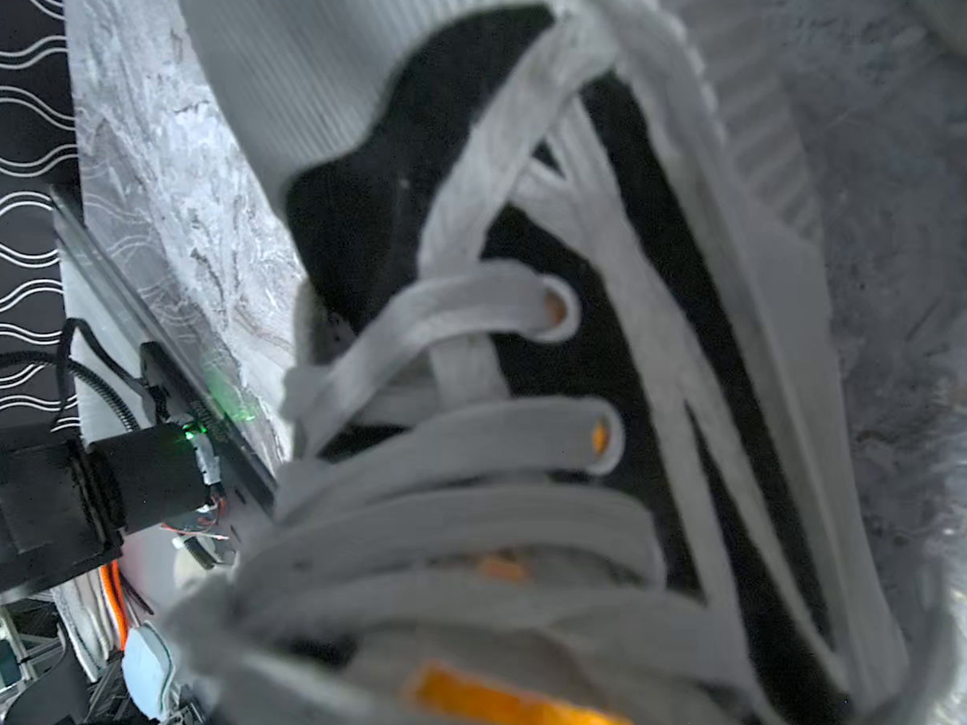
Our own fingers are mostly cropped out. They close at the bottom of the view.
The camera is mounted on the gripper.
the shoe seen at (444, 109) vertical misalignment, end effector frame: 9.0 cm up
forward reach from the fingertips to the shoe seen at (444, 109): 1.6 cm
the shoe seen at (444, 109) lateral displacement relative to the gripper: 1.4 cm left
